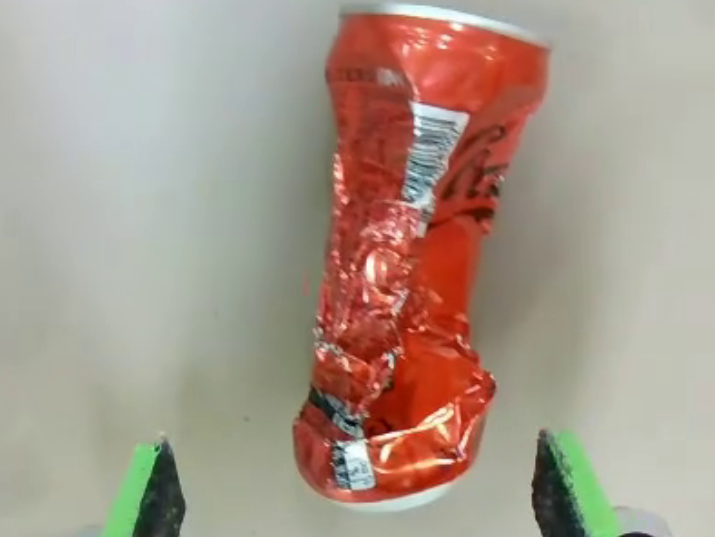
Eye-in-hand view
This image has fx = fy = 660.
Input: How far away from the viewer does the red can @ [407, 256] sit, in inches? Digits only.
Output: 5.7
Input: depth check: the tabletop @ [120, 49] vs the point at [452, 492], which is farther
Output: point at [452, 492]
Input: Judging from the image, how far is the point at [616, 476] from the tabletop @ [120, 49], in inches? Digits only.
Output: 8.7
Input: Now find how far the point at [273, 392] is from the point at [405, 258]. Answer in inches. Digits only.
Output: 3.0
